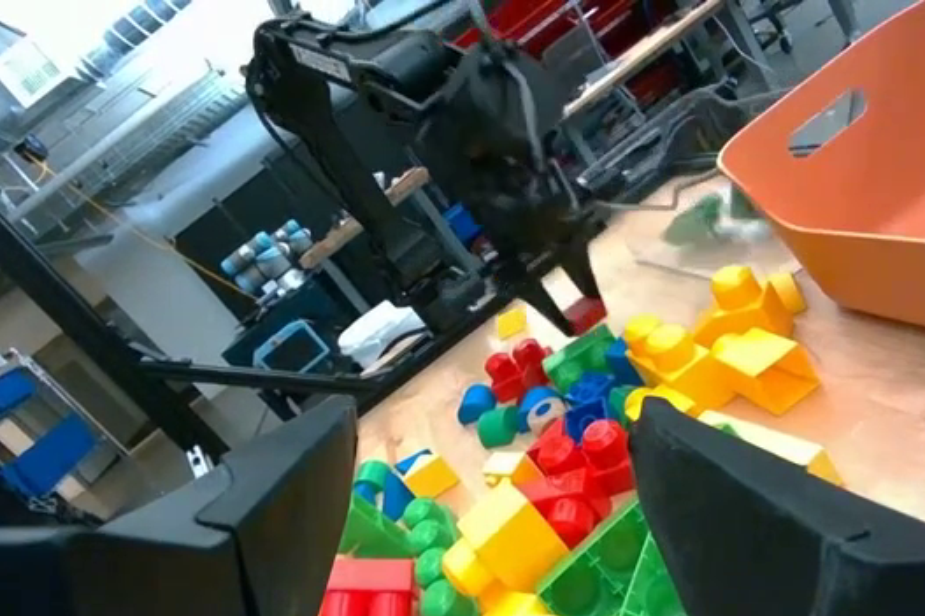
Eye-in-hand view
(1) With a forward move of 600 mm, do the fingertips end up short of where they'd be level with the small blue block at column 480, row 402? Reply YES or NO.
Solution: NO
(2) Does moving the yellow one-stud block at column 764, row 358 to where the small blue block at column 480, row 402 is mean moving it farther from the camera or closer to the camera?
Solution: farther
(3) Compared to the small blue block at column 480, row 402, does the yellow one-stud block at column 764, row 358 lie to the left or the right in this wrist-camera image?
Solution: right
